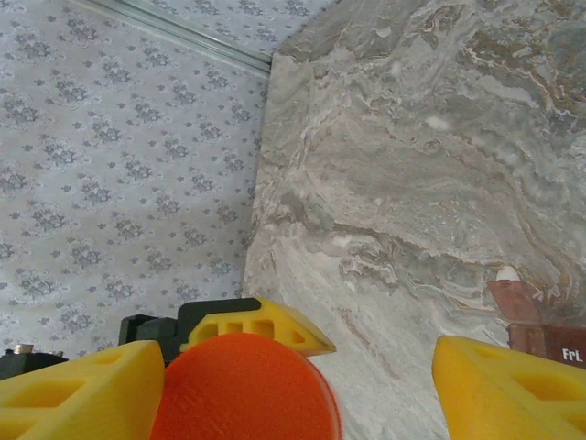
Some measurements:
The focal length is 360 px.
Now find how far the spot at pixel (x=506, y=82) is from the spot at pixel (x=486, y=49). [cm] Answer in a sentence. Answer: The distance of the spot at pixel (x=486, y=49) from the spot at pixel (x=506, y=82) is about 4.6 centimetres.
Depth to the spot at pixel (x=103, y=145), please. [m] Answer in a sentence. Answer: The camera is separated from the spot at pixel (x=103, y=145) by 0.664 metres.
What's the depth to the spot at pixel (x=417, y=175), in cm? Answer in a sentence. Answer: Relative to the camera, the spot at pixel (x=417, y=175) sits at a depth of 40.5 centimetres.
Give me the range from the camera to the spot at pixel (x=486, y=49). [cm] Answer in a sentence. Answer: The z-distance from the camera to the spot at pixel (x=486, y=49) is 35.4 centimetres.
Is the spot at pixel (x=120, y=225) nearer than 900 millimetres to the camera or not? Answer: Yes.
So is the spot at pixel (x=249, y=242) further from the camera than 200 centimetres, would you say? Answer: No.
